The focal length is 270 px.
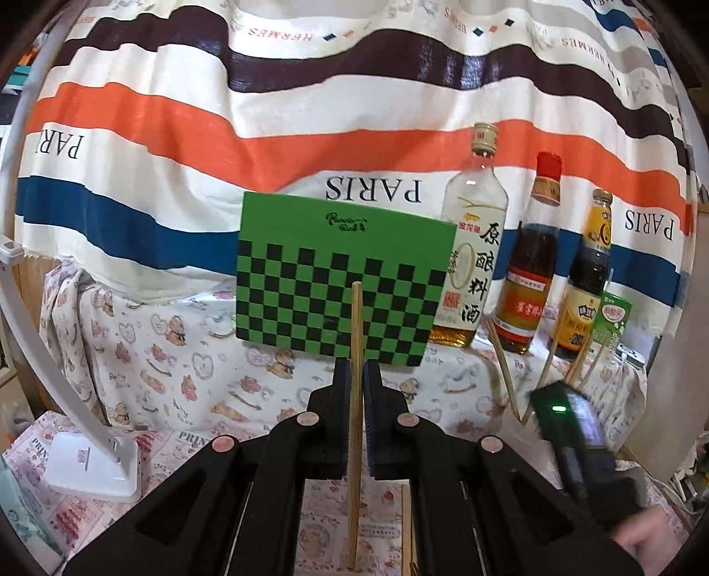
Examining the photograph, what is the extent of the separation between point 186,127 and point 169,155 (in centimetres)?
3.4

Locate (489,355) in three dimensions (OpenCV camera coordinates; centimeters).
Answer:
(15.8, 6.9, 28.2)

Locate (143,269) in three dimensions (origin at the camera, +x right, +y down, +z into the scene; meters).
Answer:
(-0.246, -0.031, 0.249)

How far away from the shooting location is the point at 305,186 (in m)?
0.31

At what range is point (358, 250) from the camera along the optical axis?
8.21 inches

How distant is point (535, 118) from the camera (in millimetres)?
248

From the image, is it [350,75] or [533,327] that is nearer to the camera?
[350,75]

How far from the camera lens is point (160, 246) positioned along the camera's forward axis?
0.25m

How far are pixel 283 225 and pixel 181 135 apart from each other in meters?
0.17

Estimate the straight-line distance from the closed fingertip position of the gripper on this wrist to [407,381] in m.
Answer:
0.16

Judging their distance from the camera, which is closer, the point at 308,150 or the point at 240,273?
the point at 240,273

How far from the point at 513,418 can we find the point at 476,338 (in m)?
0.12

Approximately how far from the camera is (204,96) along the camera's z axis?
19.4 cm

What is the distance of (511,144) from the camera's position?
251 millimetres

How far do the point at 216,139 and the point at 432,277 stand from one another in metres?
0.26

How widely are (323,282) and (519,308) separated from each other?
0.772 ft

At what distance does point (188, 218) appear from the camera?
9.67 inches

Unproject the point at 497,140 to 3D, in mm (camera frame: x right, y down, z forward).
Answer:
(176, -189, 257)

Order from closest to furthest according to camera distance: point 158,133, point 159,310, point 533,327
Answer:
point 158,133
point 159,310
point 533,327

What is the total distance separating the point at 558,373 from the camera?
0.894ft

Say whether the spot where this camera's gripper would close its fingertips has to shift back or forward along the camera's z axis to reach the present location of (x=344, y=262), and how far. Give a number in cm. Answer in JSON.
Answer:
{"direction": "forward", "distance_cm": 8.1}

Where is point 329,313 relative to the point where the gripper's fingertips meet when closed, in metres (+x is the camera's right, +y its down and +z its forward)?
(-0.019, -0.020, 0.096)

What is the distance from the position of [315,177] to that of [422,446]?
1.010ft

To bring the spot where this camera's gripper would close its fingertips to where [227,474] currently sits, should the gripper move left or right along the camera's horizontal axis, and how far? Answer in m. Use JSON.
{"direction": "left", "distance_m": 0.030}

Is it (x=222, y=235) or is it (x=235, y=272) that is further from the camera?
(x=235, y=272)

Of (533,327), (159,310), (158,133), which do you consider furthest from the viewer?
(533,327)

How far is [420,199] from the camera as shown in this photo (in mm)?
330
